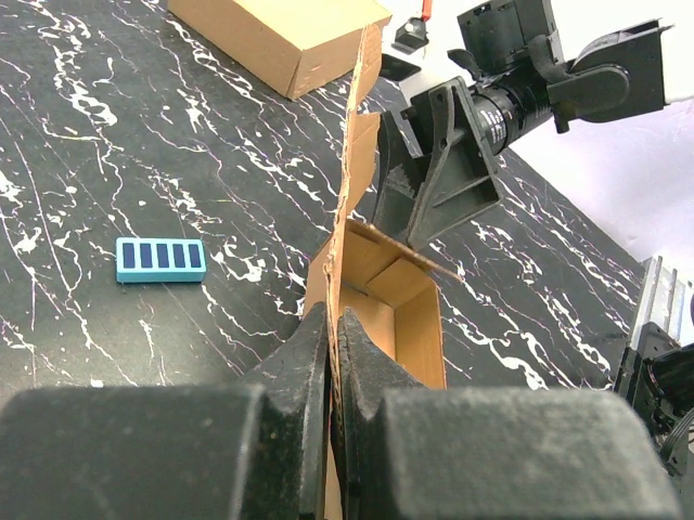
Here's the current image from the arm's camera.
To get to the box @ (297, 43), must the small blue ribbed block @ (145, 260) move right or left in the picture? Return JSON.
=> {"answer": "right"}
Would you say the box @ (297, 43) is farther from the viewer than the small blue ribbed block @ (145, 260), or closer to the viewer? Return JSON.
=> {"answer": "farther"}
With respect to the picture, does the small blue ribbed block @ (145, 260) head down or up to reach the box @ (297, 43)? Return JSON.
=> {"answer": "up"}
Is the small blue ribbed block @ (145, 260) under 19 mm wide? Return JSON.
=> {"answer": false}
